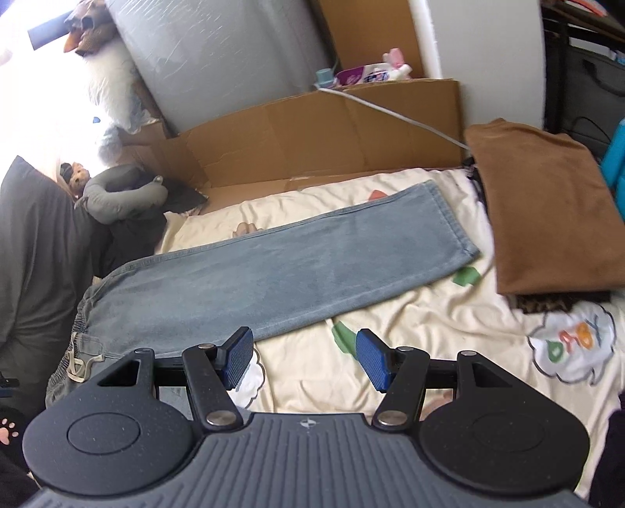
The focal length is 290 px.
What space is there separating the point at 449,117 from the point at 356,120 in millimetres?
197

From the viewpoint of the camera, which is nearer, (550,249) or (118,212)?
(550,249)

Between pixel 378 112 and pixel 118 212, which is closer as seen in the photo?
pixel 378 112

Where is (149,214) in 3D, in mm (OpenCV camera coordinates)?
(-443, -130, 705)

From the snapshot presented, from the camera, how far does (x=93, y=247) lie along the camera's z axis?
684 mm

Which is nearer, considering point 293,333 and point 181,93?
point 293,333

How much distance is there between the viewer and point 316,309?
17.84 inches

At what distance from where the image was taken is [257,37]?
521mm

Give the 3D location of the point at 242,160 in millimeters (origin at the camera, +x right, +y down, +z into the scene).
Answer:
(-184, -274, 737)

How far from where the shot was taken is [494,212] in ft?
1.17

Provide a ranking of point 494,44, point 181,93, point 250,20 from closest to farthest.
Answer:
point 494,44 → point 250,20 → point 181,93

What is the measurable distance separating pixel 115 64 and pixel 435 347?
40.67 inches

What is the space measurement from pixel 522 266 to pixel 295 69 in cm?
65.0

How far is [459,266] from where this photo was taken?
0.41m

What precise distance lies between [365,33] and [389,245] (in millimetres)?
631

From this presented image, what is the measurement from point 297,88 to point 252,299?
1.689 ft

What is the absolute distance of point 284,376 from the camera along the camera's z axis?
0.40m

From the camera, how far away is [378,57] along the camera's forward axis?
0.67m

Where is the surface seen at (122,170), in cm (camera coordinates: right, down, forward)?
(-62.2, -30.0, 78.1)

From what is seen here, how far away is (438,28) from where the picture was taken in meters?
0.37

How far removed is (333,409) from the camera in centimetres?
33.9

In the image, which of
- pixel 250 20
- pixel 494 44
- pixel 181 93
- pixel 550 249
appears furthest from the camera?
pixel 181 93

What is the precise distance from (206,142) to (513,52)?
0.78 m
